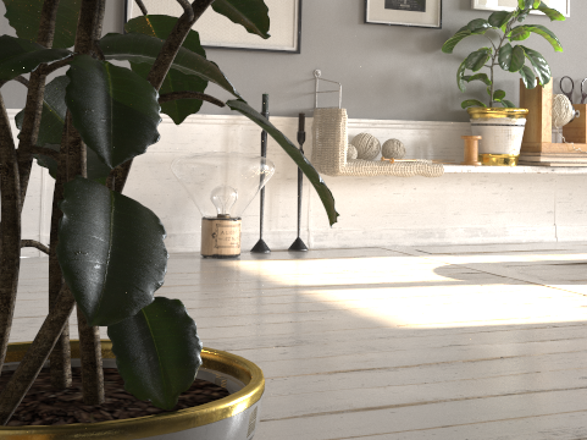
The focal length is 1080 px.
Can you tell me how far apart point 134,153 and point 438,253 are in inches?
159

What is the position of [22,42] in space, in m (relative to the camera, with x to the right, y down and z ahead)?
(-0.22, -0.15, 0.91)

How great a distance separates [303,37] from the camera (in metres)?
4.95

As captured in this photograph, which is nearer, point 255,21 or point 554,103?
point 255,21

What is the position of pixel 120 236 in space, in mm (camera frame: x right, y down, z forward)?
(-128, 11, 831)

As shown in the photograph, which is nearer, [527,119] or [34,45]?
[34,45]

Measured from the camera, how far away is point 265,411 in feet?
6.85

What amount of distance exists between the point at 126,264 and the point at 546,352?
199 centimetres

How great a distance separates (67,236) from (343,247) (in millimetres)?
4282

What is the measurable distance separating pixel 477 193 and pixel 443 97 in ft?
1.69

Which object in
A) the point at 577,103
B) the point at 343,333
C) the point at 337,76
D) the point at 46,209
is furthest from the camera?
the point at 577,103

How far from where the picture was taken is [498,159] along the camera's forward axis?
5.05m

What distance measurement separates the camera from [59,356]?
105cm

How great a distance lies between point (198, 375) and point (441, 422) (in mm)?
954

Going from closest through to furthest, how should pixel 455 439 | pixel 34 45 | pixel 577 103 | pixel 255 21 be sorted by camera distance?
1. pixel 34 45
2. pixel 255 21
3. pixel 455 439
4. pixel 577 103

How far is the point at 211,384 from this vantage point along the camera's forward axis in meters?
1.11

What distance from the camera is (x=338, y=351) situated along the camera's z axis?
266 cm

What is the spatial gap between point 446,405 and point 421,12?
3.30 meters

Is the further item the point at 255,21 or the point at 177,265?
the point at 177,265

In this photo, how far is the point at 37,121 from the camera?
40.4 inches

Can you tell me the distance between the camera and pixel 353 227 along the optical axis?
5.11m

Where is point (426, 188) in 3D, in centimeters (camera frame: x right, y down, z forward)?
(65, -15, 524)

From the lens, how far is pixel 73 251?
789mm
